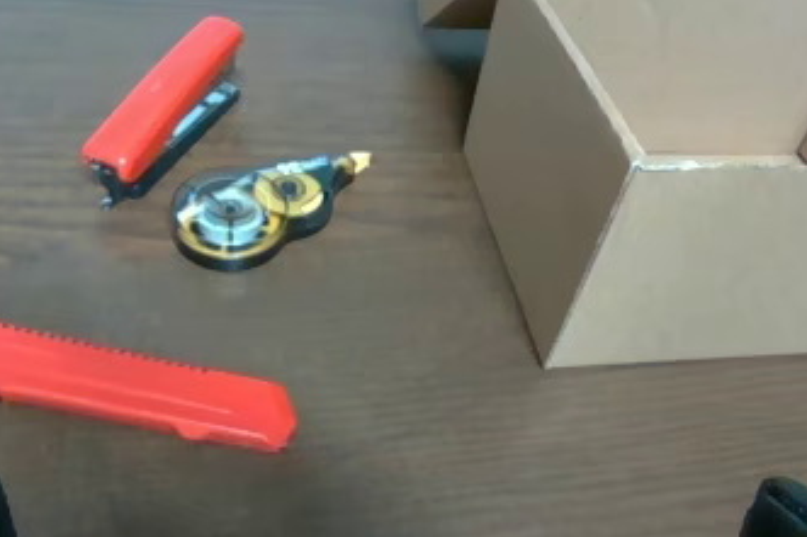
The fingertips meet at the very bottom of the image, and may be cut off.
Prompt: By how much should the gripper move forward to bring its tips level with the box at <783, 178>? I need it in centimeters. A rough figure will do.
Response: 15 cm ahead.

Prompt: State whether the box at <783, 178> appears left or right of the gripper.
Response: Looks like right.

